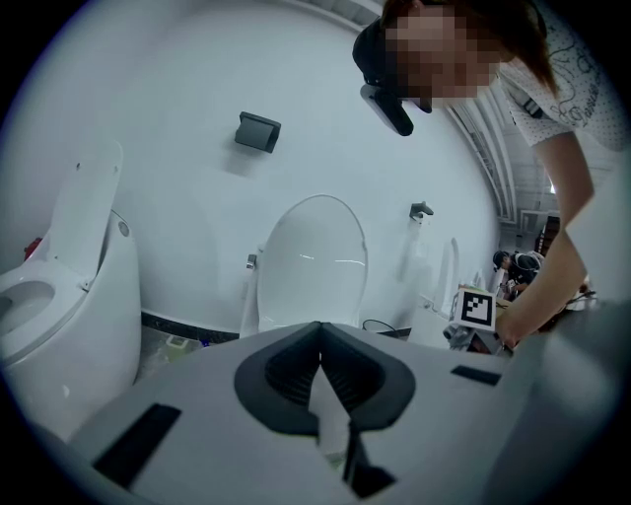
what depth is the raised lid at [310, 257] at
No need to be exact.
The camera is 17 inches from the raised lid at [310, 257].
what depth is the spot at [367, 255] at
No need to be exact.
The camera is 20 inches from the spot at [367, 255].
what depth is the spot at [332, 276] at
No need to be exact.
The camera is 18 inches from the spot at [332, 276].
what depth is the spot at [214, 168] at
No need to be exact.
The camera is 20 inches from the spot at [214, 168].
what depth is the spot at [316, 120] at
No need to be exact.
The camera is 24 inches from the spot at [316, 120].
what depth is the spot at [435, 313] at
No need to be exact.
The camera is 31 inches from the spot at [435, 313].
